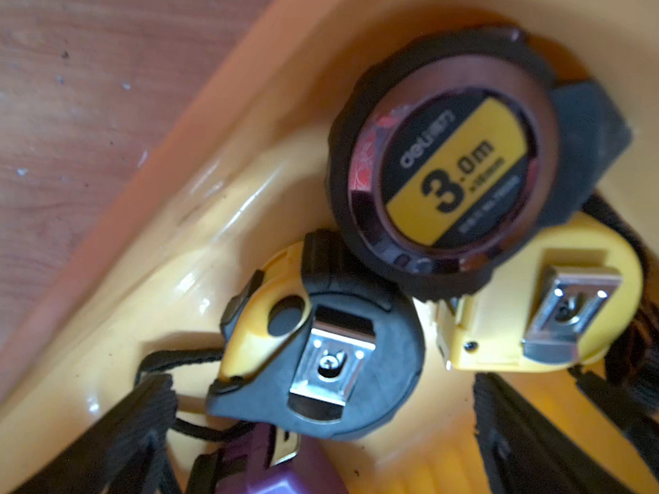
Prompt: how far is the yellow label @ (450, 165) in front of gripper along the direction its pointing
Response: 0.7cm

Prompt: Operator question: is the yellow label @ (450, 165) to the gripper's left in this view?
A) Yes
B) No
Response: B

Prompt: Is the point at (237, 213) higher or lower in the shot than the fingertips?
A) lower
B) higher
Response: B

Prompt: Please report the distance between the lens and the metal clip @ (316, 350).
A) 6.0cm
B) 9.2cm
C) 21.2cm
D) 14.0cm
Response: B

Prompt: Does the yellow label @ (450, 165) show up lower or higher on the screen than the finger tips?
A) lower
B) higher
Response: B

